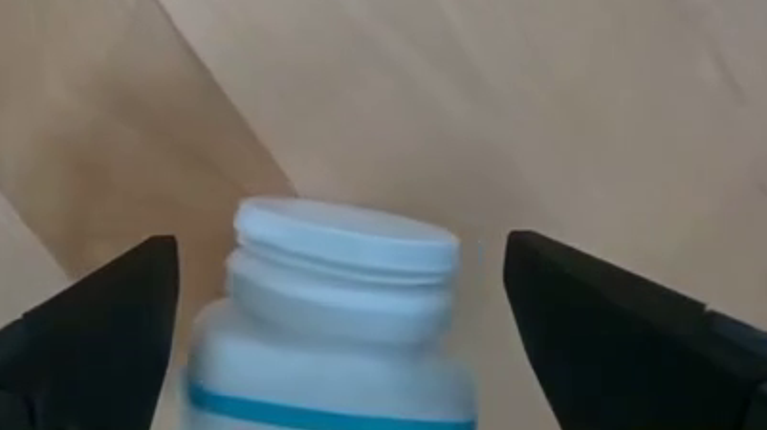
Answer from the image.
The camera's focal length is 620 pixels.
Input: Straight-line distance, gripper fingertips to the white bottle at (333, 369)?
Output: I estimate 2.1 cm.
